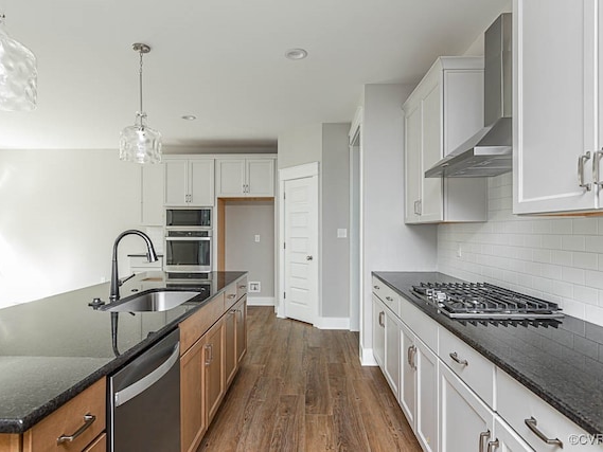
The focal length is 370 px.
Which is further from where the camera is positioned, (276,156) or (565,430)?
(276,156)

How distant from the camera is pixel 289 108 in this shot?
440cm

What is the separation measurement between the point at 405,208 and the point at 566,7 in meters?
2.33

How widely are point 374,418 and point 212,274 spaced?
166 cm

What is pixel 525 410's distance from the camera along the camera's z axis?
42.0 inches

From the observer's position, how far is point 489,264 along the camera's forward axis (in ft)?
8.54

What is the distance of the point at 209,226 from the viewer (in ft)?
19.2

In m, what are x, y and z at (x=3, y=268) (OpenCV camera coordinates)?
(-5.24, 0.75, 6.50)

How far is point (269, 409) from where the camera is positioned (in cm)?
268

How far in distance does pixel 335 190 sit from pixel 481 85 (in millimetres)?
2552

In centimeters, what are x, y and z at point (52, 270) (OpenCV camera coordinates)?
(-437, 78, 649)

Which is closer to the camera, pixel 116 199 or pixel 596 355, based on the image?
pixel 596 355

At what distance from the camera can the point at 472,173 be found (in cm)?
237

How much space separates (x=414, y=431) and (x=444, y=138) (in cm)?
181

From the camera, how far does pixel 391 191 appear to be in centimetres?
355

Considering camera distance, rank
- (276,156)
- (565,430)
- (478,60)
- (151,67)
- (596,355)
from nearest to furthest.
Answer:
(565,430) < (596,355) < (478,60) < (151,67) < (276,156)

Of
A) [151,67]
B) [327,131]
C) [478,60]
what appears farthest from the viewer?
[327,131]

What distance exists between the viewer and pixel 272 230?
21.4ft

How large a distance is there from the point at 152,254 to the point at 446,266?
2472 mm

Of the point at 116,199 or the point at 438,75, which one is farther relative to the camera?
the point at 116,199

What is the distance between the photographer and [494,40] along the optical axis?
215cm

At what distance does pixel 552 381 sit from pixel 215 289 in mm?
1865

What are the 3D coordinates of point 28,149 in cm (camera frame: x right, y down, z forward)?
(-476, -133, 644)
